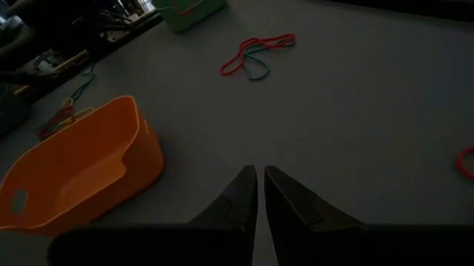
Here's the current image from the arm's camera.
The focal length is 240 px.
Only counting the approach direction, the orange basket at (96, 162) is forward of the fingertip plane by 0.173 m.
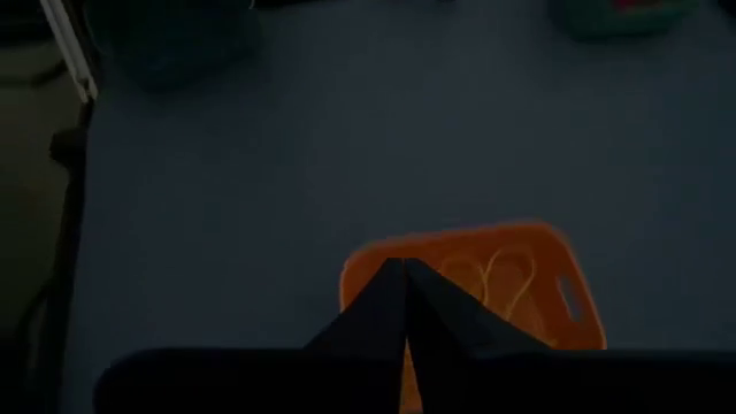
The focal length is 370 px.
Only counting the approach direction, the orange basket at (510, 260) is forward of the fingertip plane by 0.152 m.
